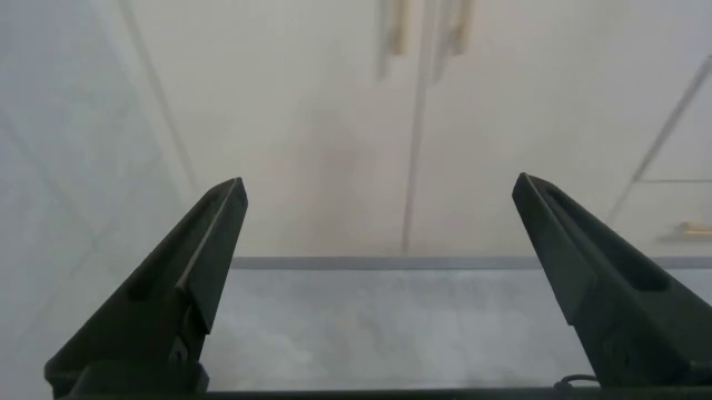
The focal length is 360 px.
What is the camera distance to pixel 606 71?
504mm

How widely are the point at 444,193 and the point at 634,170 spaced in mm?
335

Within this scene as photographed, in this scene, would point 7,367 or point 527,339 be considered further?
point 527,339

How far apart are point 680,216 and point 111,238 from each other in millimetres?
1018

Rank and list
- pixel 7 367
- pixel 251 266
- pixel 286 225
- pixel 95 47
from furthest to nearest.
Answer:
pixel 251 266 > pixel 286 225 > pixel 95 47 > pixel 7 367

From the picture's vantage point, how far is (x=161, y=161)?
2.015 feet

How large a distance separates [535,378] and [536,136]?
1.585 ft

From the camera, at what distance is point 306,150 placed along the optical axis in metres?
0.606

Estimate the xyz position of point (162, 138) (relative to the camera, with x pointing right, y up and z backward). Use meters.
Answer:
(-0.321, 0.113, -0.596)

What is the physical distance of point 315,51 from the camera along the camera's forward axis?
49.6cm

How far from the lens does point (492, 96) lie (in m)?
0.535

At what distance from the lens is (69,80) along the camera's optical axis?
422 mm

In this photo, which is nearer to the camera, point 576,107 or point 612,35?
point 612,35

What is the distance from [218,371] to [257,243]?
10.66 inches

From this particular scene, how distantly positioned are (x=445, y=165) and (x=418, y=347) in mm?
398

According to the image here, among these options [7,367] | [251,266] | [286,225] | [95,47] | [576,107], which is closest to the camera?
[7,367]

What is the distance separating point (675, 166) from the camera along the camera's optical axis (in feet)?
2.015

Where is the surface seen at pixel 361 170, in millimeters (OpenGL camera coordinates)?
(13, 61, -633)

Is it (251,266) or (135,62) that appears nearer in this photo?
(135,62)

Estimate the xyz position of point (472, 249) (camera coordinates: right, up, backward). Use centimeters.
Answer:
(25.7, -9.6, -77.0)

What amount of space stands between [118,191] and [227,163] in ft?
0.573

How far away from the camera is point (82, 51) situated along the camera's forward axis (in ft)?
1.444

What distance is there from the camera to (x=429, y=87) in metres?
0.528
